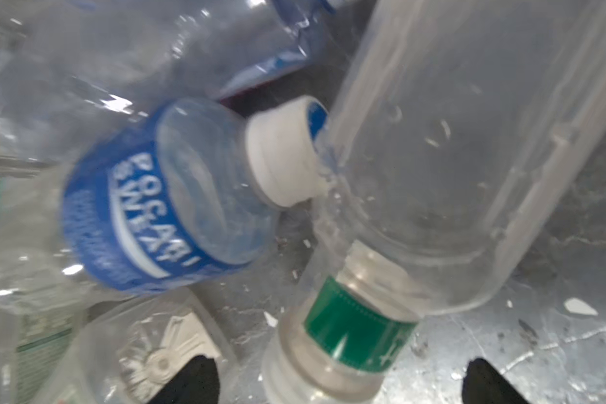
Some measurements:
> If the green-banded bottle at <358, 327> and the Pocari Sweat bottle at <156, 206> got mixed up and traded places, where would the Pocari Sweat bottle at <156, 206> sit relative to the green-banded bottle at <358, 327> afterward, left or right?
right
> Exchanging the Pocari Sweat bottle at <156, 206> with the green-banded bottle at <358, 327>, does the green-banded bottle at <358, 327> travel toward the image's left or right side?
left
